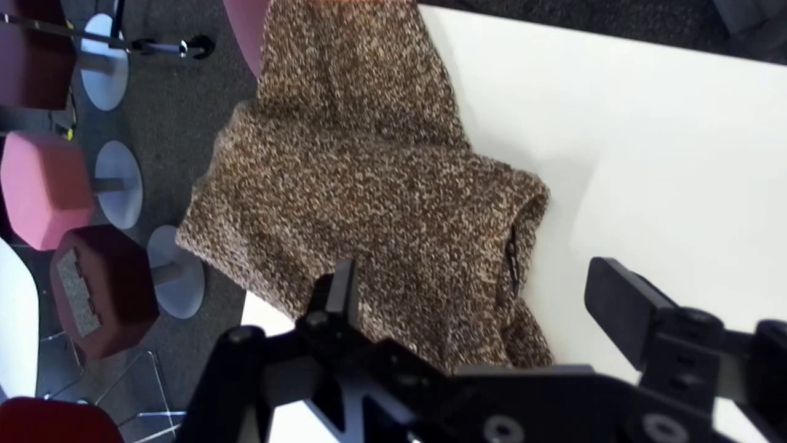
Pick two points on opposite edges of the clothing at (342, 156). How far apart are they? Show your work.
Actual size: about 31.3 cm
Opposite edges: (231, 118), (538, 223)
Size in pixels = sqrt((538 - 231)^2 + (223 - 118)^2) = 324 px
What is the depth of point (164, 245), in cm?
201.4
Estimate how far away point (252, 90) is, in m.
1.59
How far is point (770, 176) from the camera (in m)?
0.28
